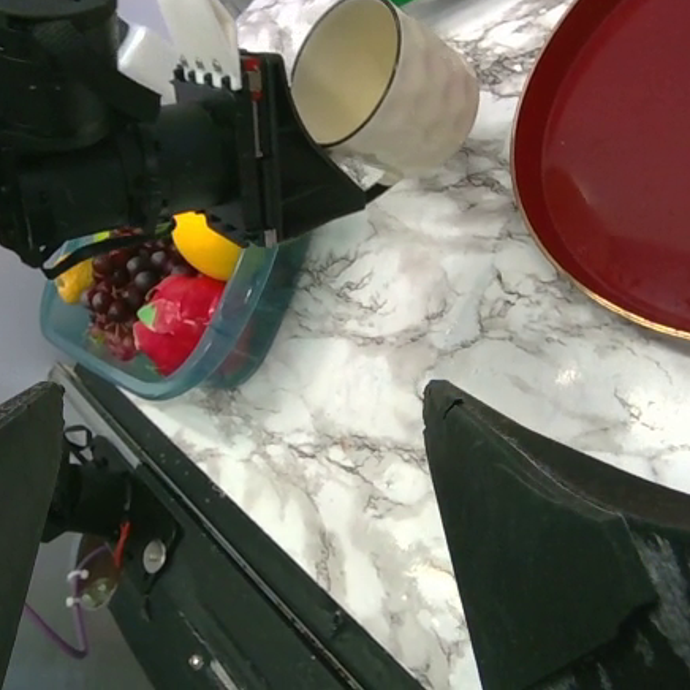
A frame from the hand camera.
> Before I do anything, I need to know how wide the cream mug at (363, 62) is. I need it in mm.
roughly 118 millimeters
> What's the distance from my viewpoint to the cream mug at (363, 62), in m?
roughly 0.396 meters
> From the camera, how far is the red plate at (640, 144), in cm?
roughly 36.7 centimeters
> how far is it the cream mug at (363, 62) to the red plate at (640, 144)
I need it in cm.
roughly 17.4 centimeters
